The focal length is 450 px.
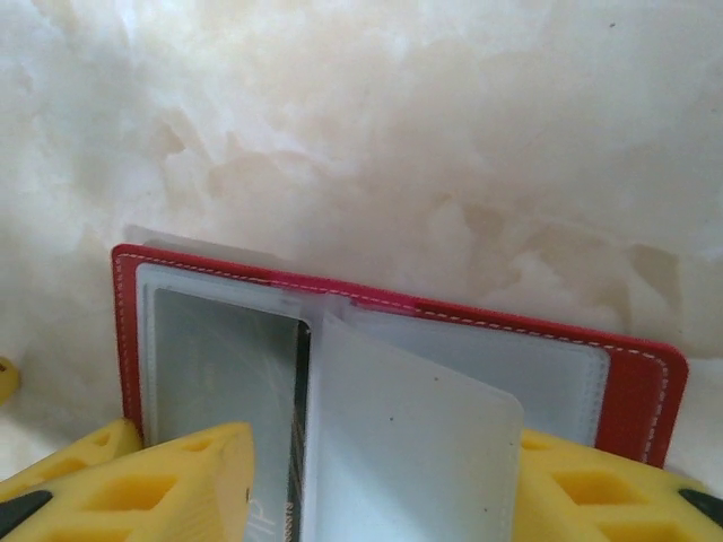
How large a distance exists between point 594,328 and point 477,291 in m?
0.027

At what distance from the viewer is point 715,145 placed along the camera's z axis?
0.085 meters

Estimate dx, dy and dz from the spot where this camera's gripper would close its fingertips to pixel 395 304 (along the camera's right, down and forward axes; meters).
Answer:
(0.008, -0.028, 0.019)

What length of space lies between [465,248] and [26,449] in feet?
0.684

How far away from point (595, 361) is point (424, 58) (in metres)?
0.078

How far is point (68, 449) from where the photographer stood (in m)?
0.130

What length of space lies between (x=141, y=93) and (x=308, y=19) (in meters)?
0.060

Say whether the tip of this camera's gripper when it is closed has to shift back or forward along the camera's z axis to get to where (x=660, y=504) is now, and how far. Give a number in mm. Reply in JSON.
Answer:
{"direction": "back", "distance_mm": 34}

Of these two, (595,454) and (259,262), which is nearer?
(595,454)

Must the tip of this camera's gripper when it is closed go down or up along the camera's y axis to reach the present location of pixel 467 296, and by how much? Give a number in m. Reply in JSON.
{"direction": "up", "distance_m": 0.030}

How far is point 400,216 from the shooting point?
0.111 metres

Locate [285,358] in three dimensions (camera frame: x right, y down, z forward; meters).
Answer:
(-0.021, 0.023, 0.123)

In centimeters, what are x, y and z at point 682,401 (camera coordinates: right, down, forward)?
(6.9, 2.7, 9.5)

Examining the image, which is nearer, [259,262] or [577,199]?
[577,199]

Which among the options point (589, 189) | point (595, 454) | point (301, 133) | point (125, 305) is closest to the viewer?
point (595, 454)

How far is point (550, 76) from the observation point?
0.307 feet

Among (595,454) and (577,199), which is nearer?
(595,454)

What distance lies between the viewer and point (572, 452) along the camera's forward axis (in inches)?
2.93

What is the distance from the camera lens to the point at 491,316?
0.104 meters

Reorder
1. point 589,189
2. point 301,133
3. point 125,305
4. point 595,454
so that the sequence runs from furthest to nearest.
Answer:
point 125,305, point 301,133, point 589,189, point 595,454

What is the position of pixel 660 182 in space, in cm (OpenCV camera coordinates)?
(6.1, -1.9, 8.9)

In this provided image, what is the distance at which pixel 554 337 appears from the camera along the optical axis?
0.323 feet

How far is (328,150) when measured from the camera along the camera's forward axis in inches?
4.54

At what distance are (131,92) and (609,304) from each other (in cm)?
14.6

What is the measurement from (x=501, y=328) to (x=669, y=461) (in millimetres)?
47

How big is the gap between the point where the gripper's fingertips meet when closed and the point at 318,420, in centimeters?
3.1

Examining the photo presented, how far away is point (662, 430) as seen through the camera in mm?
94
